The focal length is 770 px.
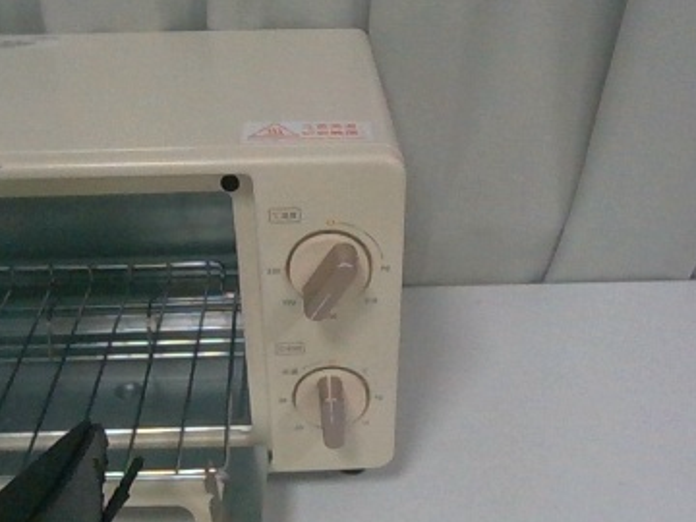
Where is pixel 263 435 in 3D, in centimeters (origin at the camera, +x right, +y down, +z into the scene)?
(-4.2, 8.7, 38.5)

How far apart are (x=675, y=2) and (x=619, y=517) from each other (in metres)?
0.296

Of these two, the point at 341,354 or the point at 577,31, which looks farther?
the point at 577,31

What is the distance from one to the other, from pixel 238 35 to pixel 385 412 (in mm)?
243

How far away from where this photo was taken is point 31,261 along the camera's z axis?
49.0 centimetres

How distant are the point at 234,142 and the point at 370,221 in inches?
2.59

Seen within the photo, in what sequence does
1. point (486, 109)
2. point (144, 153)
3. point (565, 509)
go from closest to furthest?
point (144, 153) < point (565, 509) < point (486, 109)

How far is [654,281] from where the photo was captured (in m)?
0.617

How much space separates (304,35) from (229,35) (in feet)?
0.150

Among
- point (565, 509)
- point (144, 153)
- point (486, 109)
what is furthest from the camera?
point (486, 109)

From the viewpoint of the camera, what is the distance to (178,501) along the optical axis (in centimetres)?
40.8

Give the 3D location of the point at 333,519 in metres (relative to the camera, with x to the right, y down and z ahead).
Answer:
(-0.008, 0.138, 0.412)

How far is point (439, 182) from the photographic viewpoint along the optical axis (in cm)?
54.6

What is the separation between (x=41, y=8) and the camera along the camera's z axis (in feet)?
1.504

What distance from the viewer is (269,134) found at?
13.03 inches

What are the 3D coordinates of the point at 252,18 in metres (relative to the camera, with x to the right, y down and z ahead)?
(-0.059, -0.151, 0.474)

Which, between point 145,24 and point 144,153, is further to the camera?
point 145,24

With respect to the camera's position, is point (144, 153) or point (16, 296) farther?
point (16, 296)

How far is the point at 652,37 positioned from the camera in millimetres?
467

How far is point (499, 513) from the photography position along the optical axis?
418mm

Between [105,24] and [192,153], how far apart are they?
20.4cm

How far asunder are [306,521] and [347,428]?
63 mm

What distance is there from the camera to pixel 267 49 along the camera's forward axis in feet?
1.448
